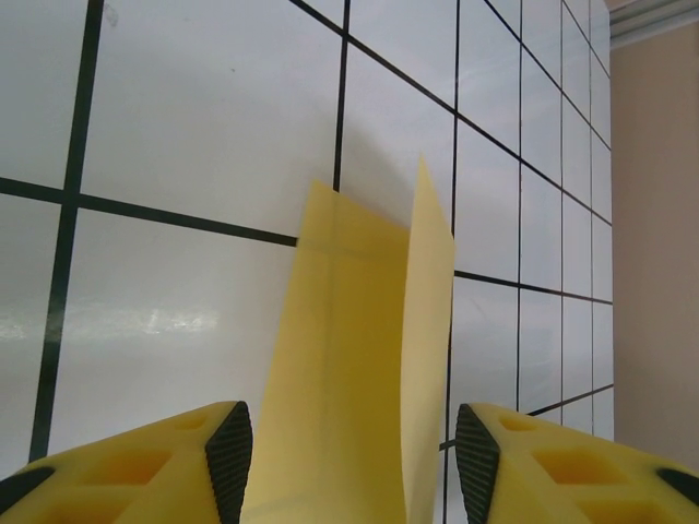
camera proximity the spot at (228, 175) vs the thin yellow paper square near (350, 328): The spot at (228, 175)
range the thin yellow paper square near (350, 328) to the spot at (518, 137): 236mm
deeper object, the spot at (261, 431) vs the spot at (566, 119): The spot at (566, 119)
